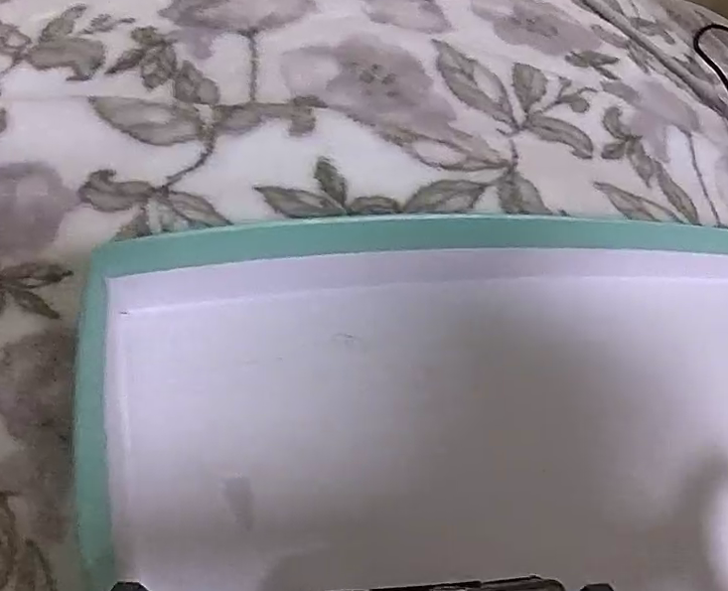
Give me the range from the camera to the point at (x=369, y=221).
Answer:
About 16.7 cm.
Give me the range from the camera to the point at (x=170, y=217).
Answer:
About 19.4 cm.
Give me the range from the camera to the point at (x=433, y=378).
Answer:
About 17.8 cm.
Give me the range from the camera to the point at (x=42, y=556).
Answer:
About 13.2 cm.
